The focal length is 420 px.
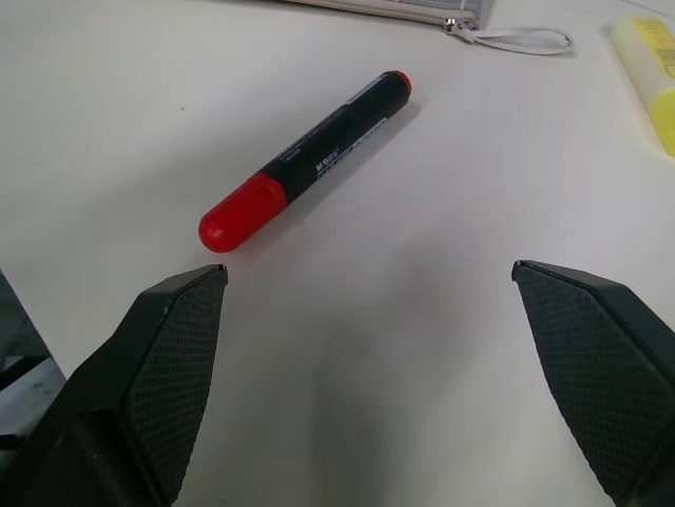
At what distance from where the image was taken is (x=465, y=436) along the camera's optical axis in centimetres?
11.5

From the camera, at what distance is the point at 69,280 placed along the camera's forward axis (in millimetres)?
138

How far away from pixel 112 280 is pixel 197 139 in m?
0.076

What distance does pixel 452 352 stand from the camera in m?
0.128

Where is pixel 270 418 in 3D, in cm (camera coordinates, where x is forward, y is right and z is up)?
(11.4, -1.7, -4.5)

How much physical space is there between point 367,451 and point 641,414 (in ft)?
0.230

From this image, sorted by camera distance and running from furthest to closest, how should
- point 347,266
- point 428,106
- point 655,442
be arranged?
point 428,106
point 347,266
point 655,442

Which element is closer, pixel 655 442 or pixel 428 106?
pixel 655 442

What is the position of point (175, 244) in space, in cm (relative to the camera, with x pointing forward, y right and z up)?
(14.9, -5.6, 0.3)

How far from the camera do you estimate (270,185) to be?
0.151 m

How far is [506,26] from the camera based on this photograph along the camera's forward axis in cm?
25.2

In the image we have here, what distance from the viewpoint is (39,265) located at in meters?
0.141

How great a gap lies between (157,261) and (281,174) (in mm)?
54

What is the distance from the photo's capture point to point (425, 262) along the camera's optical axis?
0.489 feet

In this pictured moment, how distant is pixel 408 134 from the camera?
0.193m

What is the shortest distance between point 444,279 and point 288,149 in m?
0.077

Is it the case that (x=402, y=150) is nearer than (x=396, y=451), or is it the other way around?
(x=396, y=451)

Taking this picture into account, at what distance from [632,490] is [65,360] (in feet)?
0.452

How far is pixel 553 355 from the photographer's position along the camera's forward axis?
8.6 centimetres

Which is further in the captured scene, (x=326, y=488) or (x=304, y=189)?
(x=304, y=189)

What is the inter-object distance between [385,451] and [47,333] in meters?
0.107

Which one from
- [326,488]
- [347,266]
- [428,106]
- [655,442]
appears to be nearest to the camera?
[655,442]

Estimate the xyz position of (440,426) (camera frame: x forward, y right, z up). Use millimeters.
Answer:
(117, 30, -49)
